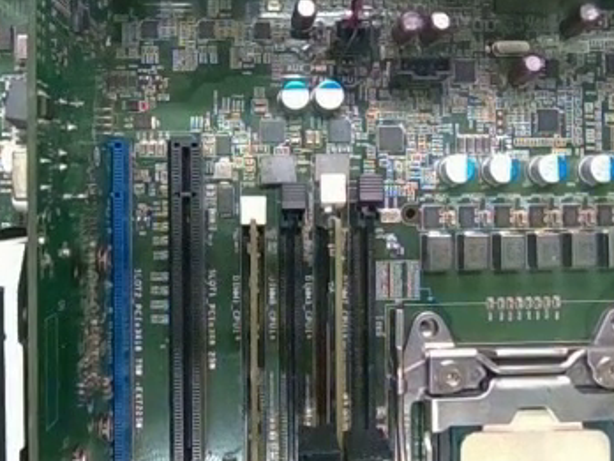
[INFO] camera range to the surface at (574, 417) (cm): 19.9
[INFO] measured depth of the surface at (413, 119) (cm): 20.0
[INFO] depth of the surface at (422, 352) (cm): 20.0
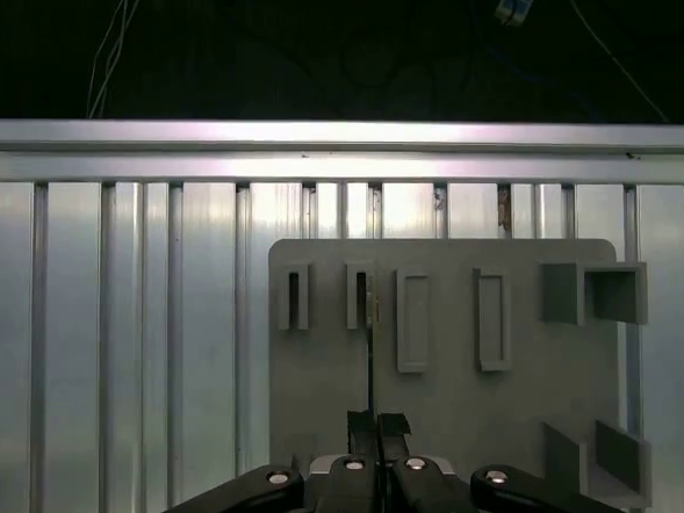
[INFO] camera range to the surface at (70, 318) (cm): 27.0
[INFO] measured depth of the surface at (375, 139) (cm): 27.9
[INFO] depth of the surface at (271, 136) (cm): 27.7
